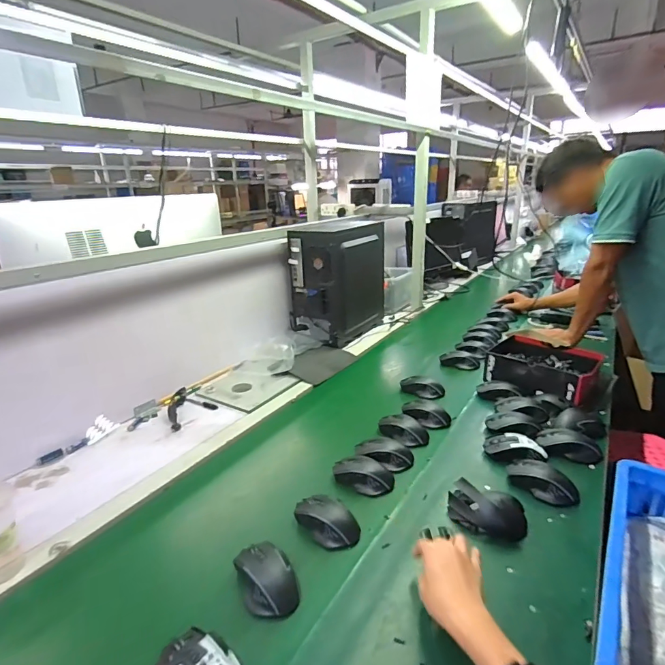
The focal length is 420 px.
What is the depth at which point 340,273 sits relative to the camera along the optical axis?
1.340 meters

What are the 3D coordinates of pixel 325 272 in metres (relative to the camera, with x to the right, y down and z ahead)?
(-0.024, -0.192, 1.342)

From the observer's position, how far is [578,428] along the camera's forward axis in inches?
34.77

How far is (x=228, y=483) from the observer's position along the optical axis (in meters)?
0.775

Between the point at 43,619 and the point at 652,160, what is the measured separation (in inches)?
62.40

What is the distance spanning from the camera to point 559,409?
968 millimetres

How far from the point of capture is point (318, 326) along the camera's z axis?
55.05 inches

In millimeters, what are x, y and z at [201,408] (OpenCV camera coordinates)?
(-340, 196, 1083)

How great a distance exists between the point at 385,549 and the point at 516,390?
59.2 centimetres

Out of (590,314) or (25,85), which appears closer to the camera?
(25,85)

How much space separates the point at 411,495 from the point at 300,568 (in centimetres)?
23.6

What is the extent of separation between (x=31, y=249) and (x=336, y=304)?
2.696 feet

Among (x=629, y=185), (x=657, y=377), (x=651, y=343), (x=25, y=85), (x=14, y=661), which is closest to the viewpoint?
(x=14, y=661)

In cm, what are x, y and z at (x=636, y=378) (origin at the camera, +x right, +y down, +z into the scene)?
(112.0, 16.9, 153.6)

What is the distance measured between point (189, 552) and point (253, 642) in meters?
0.197

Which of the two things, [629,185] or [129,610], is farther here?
[629,185]

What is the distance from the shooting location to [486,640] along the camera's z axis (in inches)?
17.23

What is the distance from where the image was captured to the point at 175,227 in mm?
1238

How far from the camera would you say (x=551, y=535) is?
2.157 ft

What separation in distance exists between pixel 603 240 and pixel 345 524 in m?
1.067

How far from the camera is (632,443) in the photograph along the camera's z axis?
4.505 ft

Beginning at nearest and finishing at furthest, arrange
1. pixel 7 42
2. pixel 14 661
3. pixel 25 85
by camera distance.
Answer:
pixel 7 42 < pixel 14 661 < pixel 25 85
